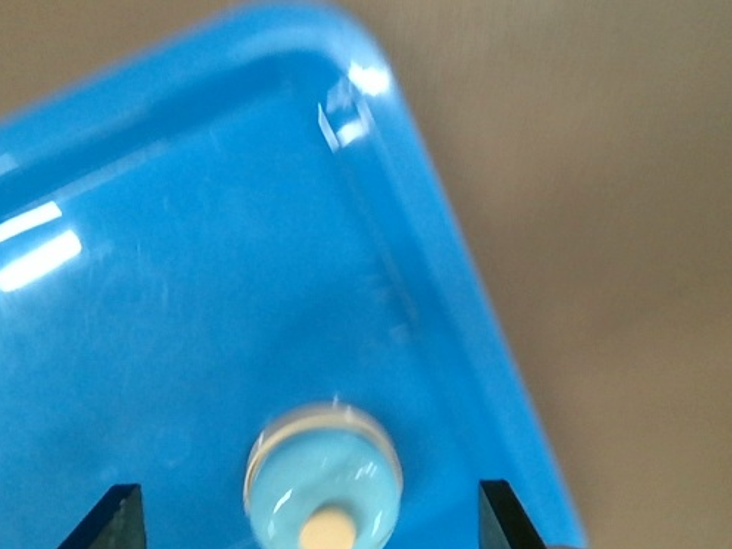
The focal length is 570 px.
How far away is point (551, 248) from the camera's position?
23.5cm

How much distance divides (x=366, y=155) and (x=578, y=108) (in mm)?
90

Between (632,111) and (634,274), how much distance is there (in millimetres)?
66

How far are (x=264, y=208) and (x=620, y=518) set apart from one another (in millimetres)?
214

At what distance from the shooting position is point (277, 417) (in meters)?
0.23

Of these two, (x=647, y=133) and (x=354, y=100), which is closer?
(x=354, y=100)

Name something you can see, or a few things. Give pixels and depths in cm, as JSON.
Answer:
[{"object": "blue bell", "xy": [323, 495], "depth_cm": 20.2}]

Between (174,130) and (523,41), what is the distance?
0.441ft

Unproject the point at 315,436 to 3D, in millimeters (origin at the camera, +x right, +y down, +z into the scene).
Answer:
(-19, 61, 214)

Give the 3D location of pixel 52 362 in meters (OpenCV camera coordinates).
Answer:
(-0.123, 0.035, 0.217)

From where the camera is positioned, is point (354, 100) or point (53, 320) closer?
point (354, 100)

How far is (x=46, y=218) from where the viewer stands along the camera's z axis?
206 mm

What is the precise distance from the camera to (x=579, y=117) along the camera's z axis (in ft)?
0.74

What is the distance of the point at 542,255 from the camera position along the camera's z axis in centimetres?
23.5

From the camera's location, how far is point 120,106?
17.4 centimetres

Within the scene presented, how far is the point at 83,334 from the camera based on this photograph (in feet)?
0.71

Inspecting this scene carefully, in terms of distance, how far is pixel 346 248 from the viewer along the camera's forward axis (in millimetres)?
223

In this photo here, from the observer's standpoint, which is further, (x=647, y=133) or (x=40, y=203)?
(x=647, y=133)
